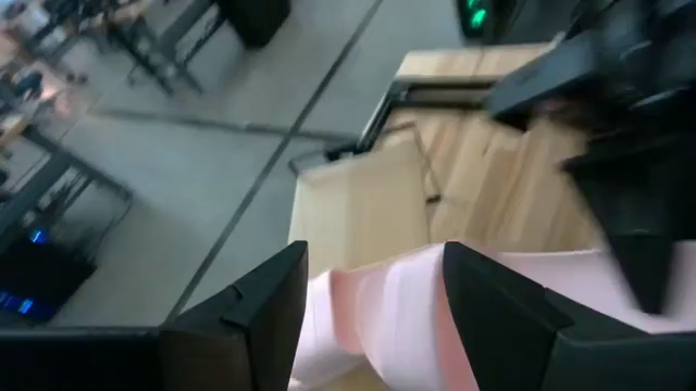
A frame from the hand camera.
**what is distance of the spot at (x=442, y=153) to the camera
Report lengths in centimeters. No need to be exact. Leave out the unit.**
67

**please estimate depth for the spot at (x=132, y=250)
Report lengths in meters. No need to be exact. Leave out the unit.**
2.41

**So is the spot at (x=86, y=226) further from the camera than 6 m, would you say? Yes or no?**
no

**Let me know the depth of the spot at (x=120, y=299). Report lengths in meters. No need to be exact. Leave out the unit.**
2.17

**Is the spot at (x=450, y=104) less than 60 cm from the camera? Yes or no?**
no

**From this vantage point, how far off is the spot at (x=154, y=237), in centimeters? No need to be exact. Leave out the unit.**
240

